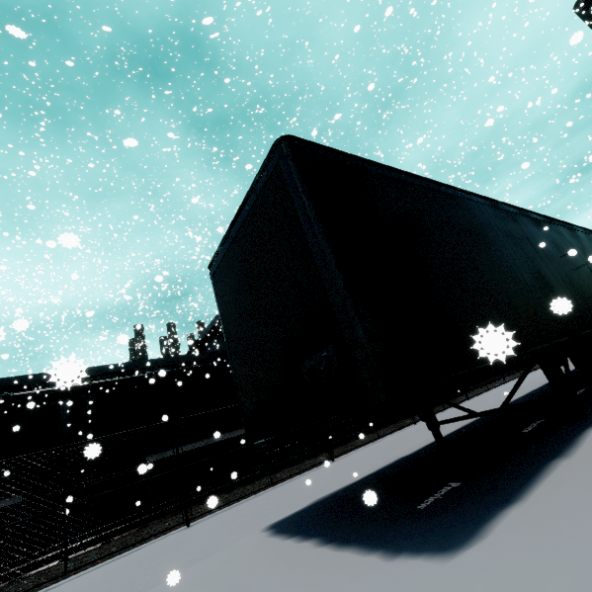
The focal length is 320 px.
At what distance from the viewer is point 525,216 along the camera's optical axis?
6549mm

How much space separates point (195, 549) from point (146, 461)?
6.99 metres

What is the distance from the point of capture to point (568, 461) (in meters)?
2.82

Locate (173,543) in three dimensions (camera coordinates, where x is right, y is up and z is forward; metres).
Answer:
(-2.14, -4.31, 5.51)

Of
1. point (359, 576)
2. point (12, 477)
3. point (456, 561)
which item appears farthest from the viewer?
point (12, 477)

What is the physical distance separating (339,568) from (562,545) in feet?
4.56

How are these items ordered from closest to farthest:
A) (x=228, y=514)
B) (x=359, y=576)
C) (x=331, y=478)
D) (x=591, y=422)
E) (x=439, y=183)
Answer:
(x=359, y=576), (x=591, y=422), (x=439, y=183), (x=228, y=514), (x=331, y=478)

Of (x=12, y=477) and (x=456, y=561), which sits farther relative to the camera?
(x=12, y=477)

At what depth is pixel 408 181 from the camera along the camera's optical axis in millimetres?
4327

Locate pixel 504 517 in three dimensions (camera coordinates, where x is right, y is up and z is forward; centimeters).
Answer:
(143, -151, 216)

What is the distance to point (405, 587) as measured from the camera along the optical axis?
1765mm

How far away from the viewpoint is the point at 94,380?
25.7m

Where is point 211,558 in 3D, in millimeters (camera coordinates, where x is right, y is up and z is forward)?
(-905, -2827, 3398)

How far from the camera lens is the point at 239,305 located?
4219 mm

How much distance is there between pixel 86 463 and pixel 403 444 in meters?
18.0

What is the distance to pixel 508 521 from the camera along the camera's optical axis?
2.10 m

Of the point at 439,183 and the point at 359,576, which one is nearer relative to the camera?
the point at 359,576

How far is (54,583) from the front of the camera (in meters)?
5.33

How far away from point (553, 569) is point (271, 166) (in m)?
3.65

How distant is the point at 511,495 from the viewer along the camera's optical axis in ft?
8.14

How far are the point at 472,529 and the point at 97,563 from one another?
682 cm

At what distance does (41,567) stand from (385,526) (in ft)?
24.1

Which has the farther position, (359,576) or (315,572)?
(315,572)
